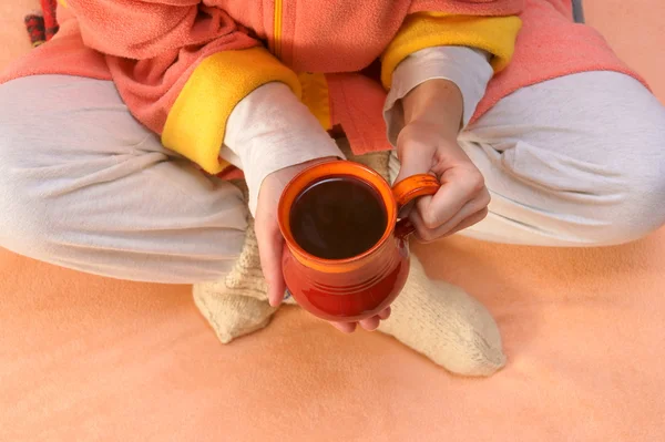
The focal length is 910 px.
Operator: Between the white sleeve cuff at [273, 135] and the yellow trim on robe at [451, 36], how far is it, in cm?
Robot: 20.7
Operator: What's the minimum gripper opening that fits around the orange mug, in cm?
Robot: 10.7
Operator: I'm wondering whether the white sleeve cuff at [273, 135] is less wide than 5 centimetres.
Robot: No
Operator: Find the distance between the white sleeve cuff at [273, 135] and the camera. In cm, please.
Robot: 80.3
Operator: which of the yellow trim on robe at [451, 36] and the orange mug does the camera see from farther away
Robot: yellow trim on robe
